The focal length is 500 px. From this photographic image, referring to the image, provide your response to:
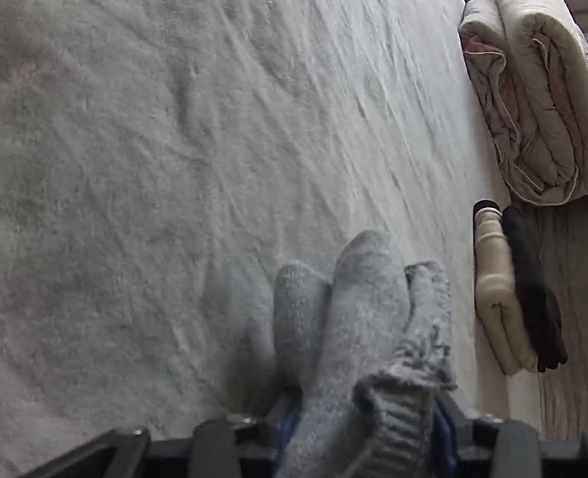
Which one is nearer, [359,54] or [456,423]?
[456,423]

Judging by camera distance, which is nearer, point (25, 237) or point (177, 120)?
point (25, 237)

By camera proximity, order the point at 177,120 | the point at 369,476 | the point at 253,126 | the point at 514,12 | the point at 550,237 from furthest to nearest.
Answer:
the point at 550,237 → the point at 514,12 → the point at 253,126 → the point at 177,120 → the point at 369,476

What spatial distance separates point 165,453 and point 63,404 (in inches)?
0.91

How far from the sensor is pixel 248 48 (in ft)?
0.610

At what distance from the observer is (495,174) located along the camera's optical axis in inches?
37.83

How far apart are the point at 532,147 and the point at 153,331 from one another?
3.782 ft

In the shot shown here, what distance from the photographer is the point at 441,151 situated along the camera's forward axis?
1.659ft

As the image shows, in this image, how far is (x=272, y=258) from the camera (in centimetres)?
17.4

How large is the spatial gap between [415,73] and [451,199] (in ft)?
0.444

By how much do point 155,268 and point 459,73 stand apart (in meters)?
0.815

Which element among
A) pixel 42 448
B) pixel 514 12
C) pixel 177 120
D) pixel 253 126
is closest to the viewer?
pixel 42 448

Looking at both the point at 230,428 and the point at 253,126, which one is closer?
the point at 230,428

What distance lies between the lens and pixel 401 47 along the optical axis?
43.2 centimetres

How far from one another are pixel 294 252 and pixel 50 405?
116 mm

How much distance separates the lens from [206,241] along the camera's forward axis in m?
0.144

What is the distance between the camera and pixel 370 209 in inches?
10.74

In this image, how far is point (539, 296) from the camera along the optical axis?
52.7 centimetres

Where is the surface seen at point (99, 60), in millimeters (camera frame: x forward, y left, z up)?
(117, 51, 46)

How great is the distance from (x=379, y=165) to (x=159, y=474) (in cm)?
24.9

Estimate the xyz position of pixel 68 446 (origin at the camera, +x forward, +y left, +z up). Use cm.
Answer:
(8.7, 4.6, -4.0)

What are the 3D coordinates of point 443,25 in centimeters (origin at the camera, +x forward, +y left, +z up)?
(75.9, -23.7, 35.9)

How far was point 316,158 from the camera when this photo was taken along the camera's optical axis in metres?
0.224
